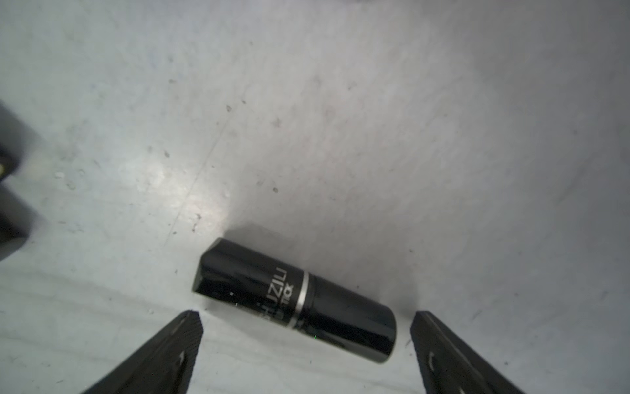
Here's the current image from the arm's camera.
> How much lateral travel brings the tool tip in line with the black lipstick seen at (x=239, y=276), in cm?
2.5 to the left
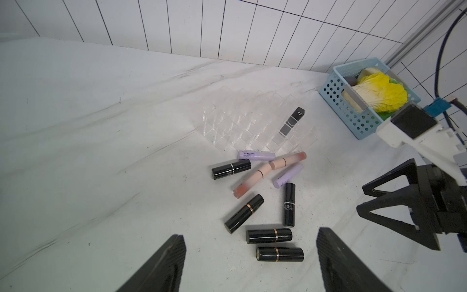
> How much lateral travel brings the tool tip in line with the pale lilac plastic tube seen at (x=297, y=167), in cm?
12.3 to the right
